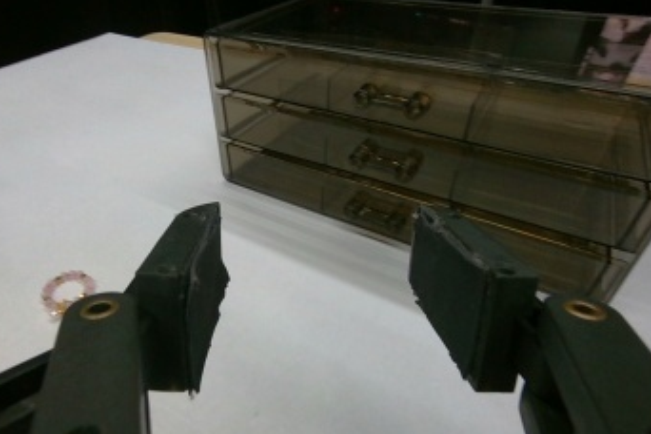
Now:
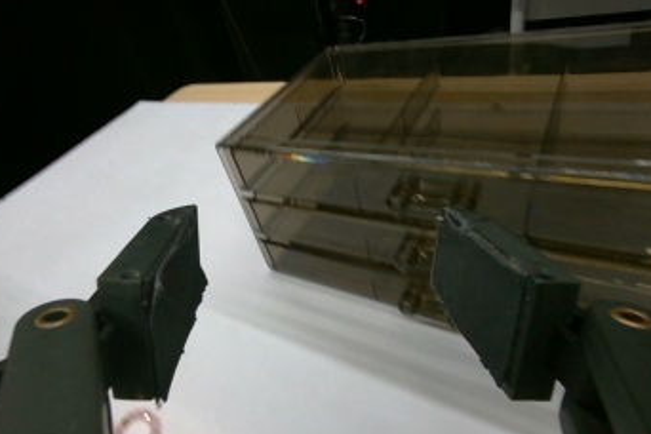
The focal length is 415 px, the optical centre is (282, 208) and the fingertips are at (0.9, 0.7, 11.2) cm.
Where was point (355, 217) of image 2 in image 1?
[320, 120]
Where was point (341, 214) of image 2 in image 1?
[308, 114]
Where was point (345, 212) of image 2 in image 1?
[312, 111]
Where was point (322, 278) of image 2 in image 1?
[274, 191]
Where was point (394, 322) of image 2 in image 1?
[333, 230]
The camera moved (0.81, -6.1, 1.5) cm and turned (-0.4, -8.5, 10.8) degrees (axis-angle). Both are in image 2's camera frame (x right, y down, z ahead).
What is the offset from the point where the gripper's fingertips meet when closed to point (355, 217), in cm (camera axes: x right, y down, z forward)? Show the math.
Match in image 1: (320, 120)
Lens distortion: small
Without the rotation = (320, 120) rotated by (0.4, 8.5, -10.8) degrees = (365, 103)
Disparity in y = 103 - 217 = -114 px
Pixels from centre = 103 - 208 = -105 px
Depth = (focal length * move down - pixels from centre * move ahead) / disparity = (415 * (-6.1) - (-105) * 1.5) / (-114) = (-2531.5 - (-157.5)) / (-114) = -2374 / (-114) = 20.8 cm
Right of the camera = (x - centre x) * depth / focal length = (355 - 282) * 20.8 / 415 = 3.7 cm
Down from the camera = (y - centre y) * depth / focal length = (217 - 208) * 20.8 / 415 = 0.5 cm
From the fingertips = (right, down, depth) - fingertips = (3.7, 0.5, 20.8) - (0.9, 0.7, 11.2) = (2.8, -0.2, 9.6) cm
If I closed now, would that point be between the fingertips? no
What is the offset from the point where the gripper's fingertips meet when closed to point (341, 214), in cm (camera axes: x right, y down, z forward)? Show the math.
Match in image 1: (308, 114)
Lens distortion: small
Without the rotation = (308, 114) rotated by (0.4, 8.5, -10.8) degrees = (352, 100)
Disparity in y = 100 - 214 = -114 px
Pixels from centre = 100 - 208 = -108 px
Depth = (focal length * move down - pixels from centre * move ahead) / disparity = (415 * (-6.1) - (-108) * 1.5) / (-114) = (-2531.5 - (-162)) / (-114) = -2369.5 / (-114) = 20.8 cm
Right of the camera = (x - centre x) * depth / focal length = (341 - 282) * 20.8 / 415 = 3.0 cm
Down from the camera = (y - centre y) * depth / focal length = (214 - 208) * 20.8 / 415 = 0.3 cm
From the fingertips = (right, down, depth) - fingertips = (3.0, 0.3, 20.8) - (0.9, 0.7, 11.2) = (2.1, -0.4, 9.6) cm
If I closed now, would that point be between the fingertips? no
